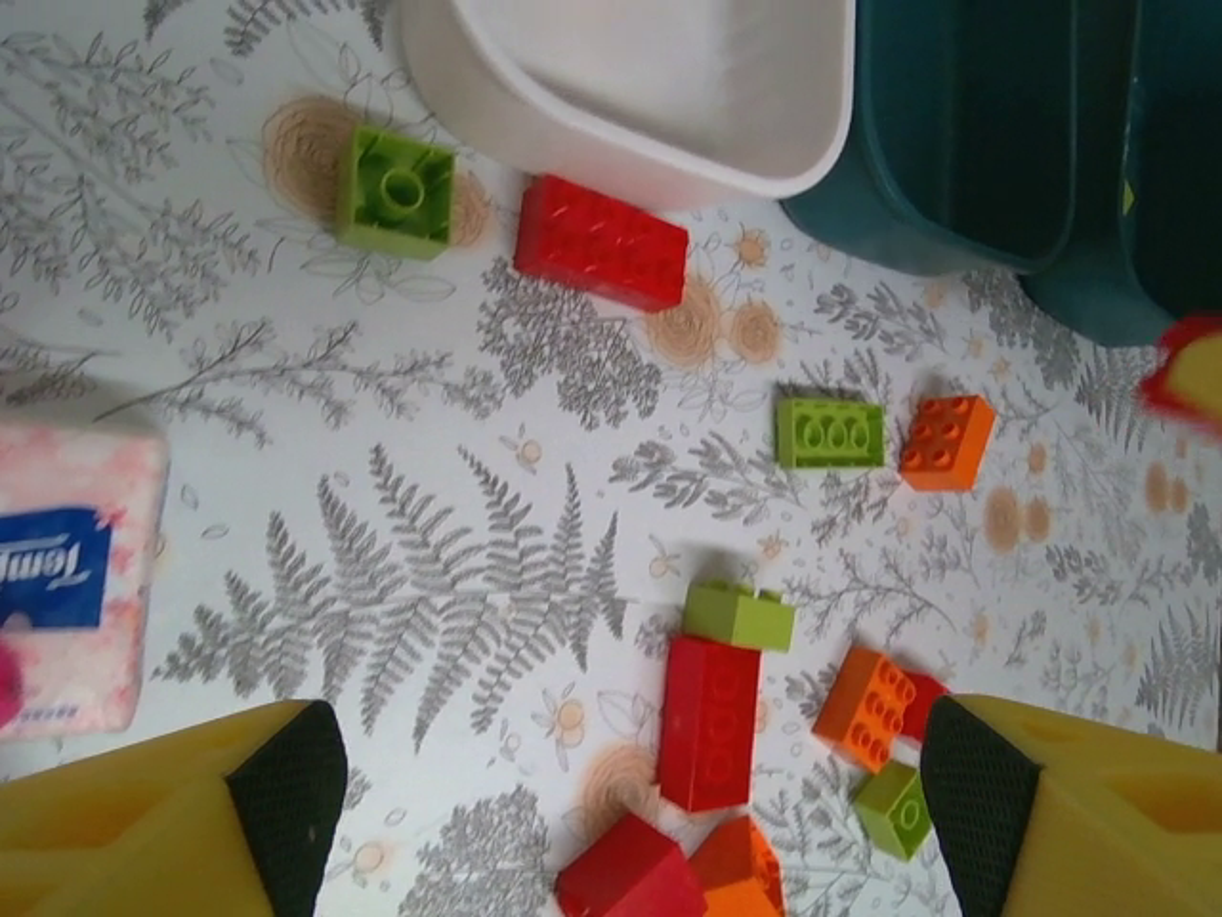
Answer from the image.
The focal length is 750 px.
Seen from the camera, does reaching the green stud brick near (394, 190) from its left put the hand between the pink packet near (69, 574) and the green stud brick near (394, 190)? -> Yes.
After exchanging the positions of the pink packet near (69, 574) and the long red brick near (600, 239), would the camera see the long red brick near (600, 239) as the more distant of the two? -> No.
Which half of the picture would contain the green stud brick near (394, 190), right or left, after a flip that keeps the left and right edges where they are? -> Left.
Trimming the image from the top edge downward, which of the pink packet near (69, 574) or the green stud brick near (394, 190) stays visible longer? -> The pink packet.
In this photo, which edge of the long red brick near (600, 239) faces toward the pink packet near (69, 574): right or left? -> Left.
